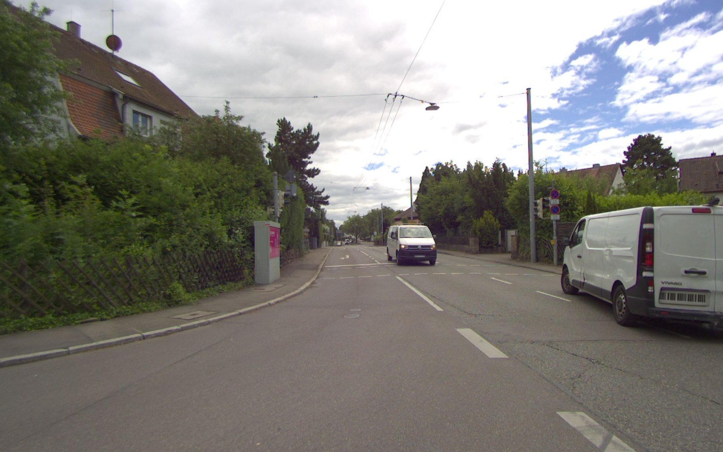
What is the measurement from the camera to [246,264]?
39.9 ft

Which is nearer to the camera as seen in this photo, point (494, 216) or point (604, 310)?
point (604, 310)

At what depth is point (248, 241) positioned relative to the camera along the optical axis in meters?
12.6

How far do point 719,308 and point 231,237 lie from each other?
11.3 metres

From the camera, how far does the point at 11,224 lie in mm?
7353

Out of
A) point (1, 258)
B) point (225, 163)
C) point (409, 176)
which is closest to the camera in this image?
point (1, 258)

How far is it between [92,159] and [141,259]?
17.8ft

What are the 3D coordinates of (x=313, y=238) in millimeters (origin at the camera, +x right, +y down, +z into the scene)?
(-5573, 1362, 46005)

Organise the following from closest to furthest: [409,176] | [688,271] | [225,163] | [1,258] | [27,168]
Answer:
[688,271], [1,258], [27,168], [225,163], [409,176]

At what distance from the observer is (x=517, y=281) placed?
11.9m

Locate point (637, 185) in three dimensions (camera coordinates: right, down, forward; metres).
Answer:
(15.73, -2.25, 22.04)

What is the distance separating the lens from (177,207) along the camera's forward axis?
1075 centimetres

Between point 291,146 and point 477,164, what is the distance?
57.3ft

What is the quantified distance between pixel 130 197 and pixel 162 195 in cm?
98

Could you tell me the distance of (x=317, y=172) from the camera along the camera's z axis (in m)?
43.1

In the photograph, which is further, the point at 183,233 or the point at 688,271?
the point at 183,233

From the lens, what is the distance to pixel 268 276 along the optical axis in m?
12.4

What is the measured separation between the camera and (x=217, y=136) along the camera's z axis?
15392 millimetres

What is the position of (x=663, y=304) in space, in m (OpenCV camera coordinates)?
(4.30, 1.07, 5.48)

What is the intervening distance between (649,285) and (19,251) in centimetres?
1025

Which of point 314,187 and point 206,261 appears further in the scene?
point 314,187

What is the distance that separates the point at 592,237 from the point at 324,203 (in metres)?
36.4

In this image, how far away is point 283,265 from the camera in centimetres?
1888
